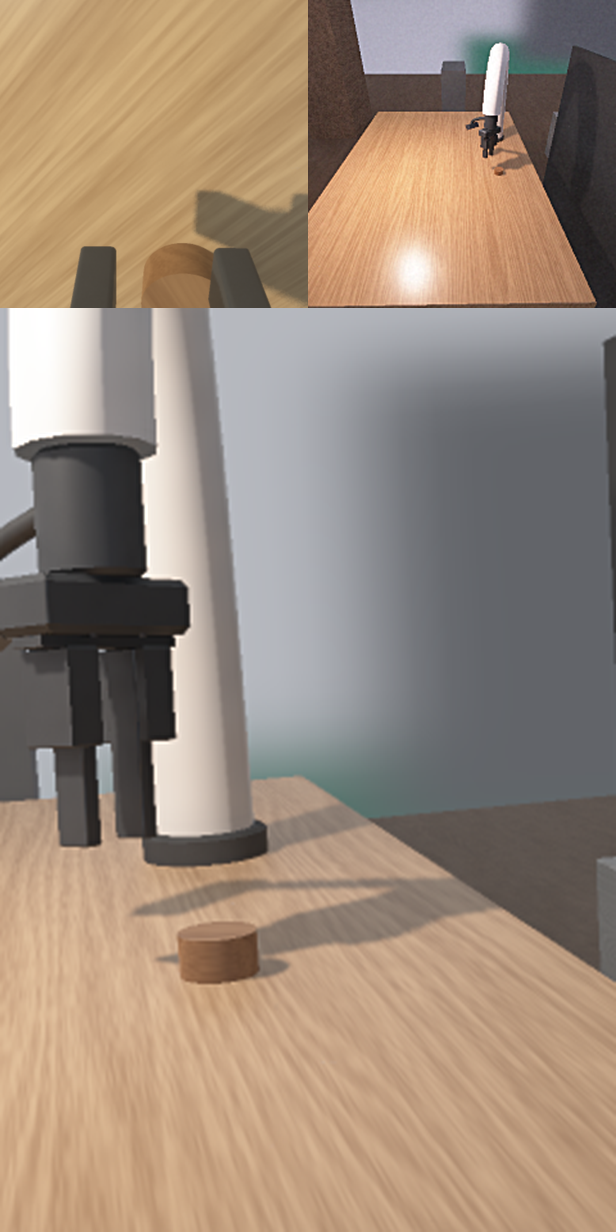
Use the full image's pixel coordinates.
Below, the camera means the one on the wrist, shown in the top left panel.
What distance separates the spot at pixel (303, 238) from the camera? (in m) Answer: Approximately 0.201 m.
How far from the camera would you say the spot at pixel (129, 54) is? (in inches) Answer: It's about 6.5 in away.
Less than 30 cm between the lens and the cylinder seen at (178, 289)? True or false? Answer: true
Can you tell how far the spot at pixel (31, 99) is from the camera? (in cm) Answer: The camera is 17.4 cm from the spot at pixel (31, 99).
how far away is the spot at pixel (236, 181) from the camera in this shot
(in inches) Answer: Roughly 7.4 in.
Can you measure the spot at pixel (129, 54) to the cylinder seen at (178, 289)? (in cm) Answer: Roughly 10.3 cm in a straight line.
